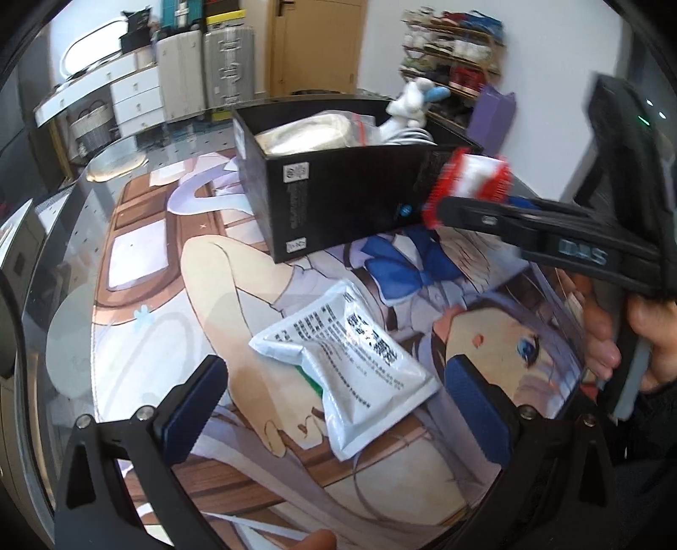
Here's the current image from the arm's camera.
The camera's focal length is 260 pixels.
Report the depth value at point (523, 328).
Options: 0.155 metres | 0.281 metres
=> 0.155 metres
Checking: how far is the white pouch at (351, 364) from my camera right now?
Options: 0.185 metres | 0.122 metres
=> 0.122 metres
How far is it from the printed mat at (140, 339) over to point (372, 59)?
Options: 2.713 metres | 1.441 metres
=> 2.713 metres
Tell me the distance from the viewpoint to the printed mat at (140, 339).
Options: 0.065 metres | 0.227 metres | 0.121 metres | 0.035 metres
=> 0.121 metres
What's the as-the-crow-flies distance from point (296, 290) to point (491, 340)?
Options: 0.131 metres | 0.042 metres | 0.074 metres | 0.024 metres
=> 0.131 metres
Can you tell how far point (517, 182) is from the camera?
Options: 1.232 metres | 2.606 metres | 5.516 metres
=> 1.232 metres
